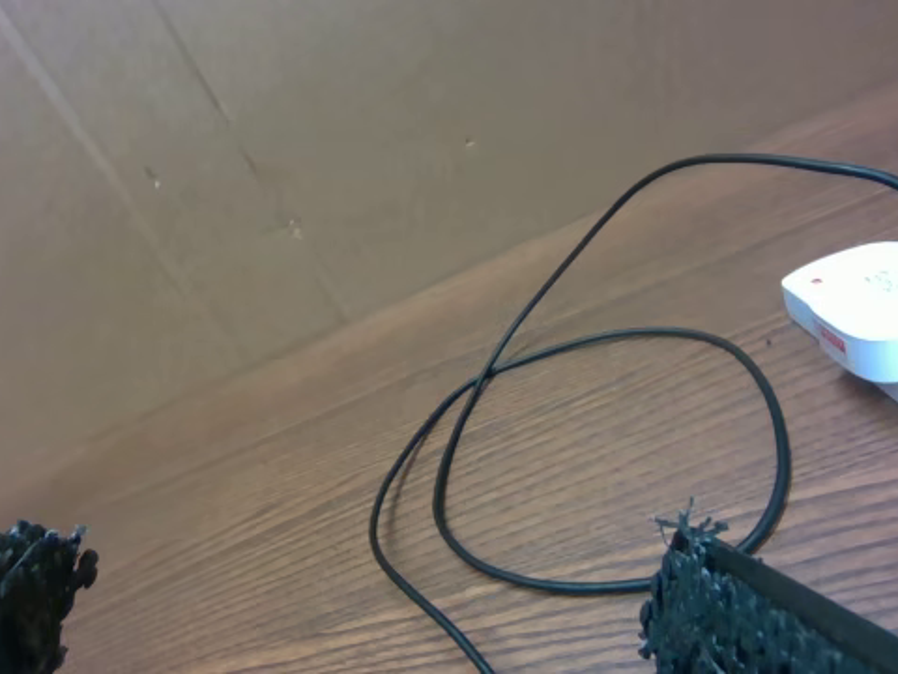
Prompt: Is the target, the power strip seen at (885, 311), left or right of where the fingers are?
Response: right

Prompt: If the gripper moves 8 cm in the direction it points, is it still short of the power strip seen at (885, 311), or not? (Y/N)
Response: Y

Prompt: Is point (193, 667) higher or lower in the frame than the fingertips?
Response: lower

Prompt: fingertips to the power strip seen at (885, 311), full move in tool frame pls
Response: 21.3 cm to the right / 2.4 cm down / 16.1 cm forward

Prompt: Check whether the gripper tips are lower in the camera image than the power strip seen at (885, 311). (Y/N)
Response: Y

